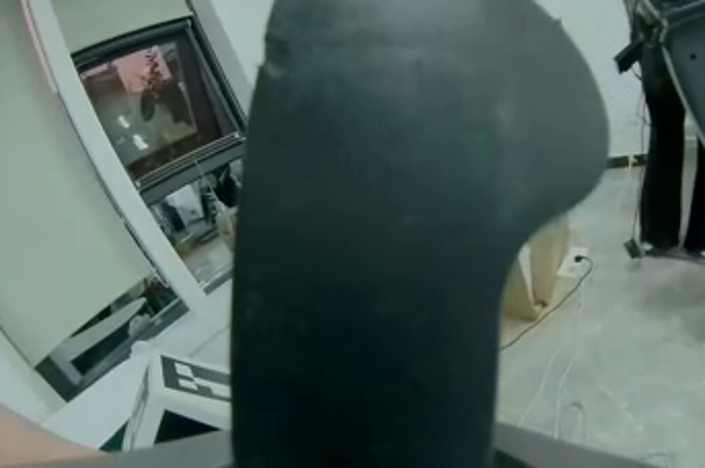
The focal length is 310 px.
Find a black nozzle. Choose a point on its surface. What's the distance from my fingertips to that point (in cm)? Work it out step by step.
Where the fingertips would meet: pixel (362, 394), depth ~ 10.7 cm
Black nozzle: pixel (379, 257), depth ~ 5.4 cm
Forward = object depth - fingertip depth = 5.4 - 10.7 = -5.3 cm
Right of the fingertips ~ 0.7 cm
Down from the fingertips ~ -5.2 cm
Distance = sqrt(forward**2 + right**2 + down**2) = sqrt((-5.3)**2 + 0.7**2 + (-5.2)**2) = 7.5 cm
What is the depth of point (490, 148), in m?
0.055
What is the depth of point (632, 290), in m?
0.996
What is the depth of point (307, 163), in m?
0.054
